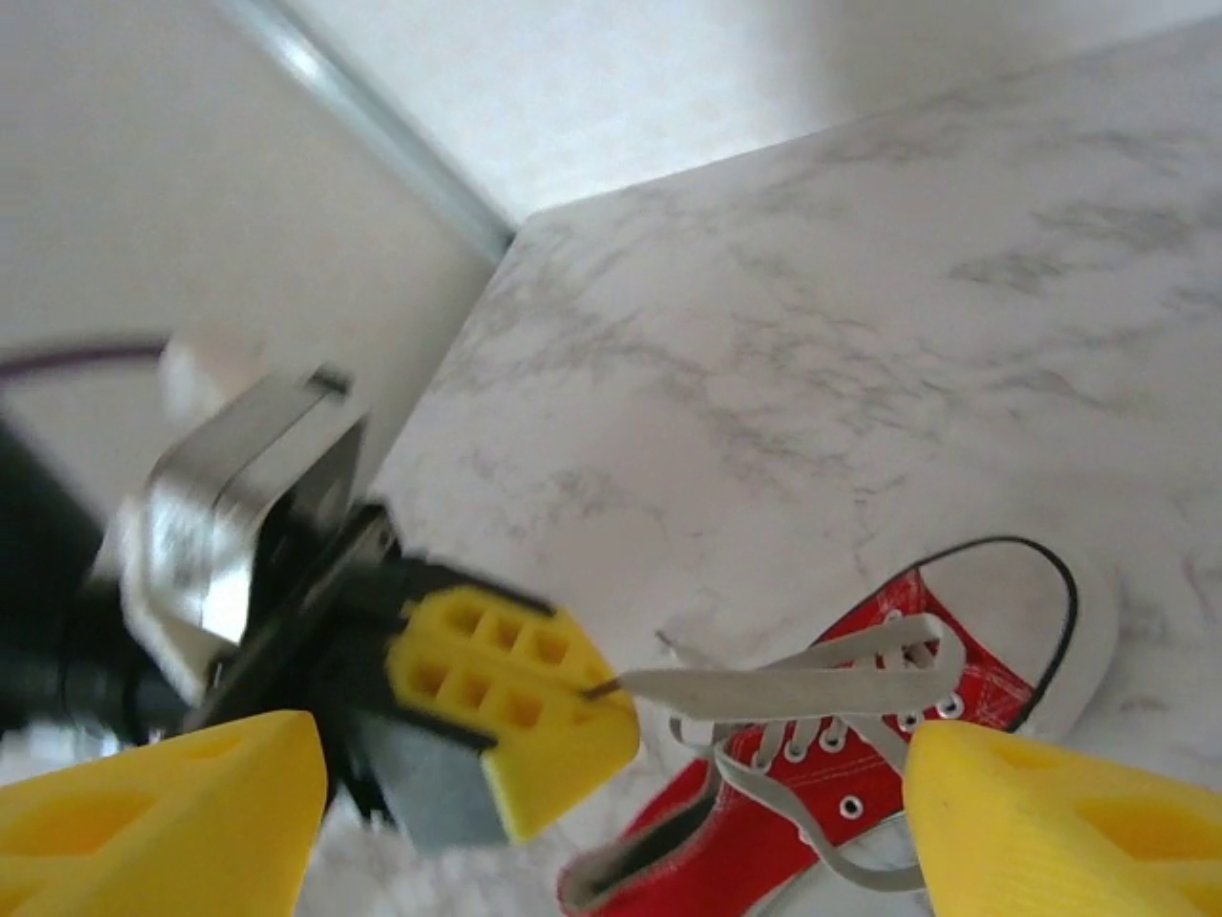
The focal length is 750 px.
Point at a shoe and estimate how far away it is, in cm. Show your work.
Location: (990, 635)
Endpoints: (613, 841), (1114, 648)
Span in the image = √((1114 - 613)² + (841 - 648)²) = 537 px
Actual span ≈ 21.4 cm
Distance from the camera = focal length · actual span / span in the image = 750 · 21.4 / 537 = 29.9 cm
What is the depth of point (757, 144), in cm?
64.5
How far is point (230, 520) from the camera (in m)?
0.141
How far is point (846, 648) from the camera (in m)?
0.311
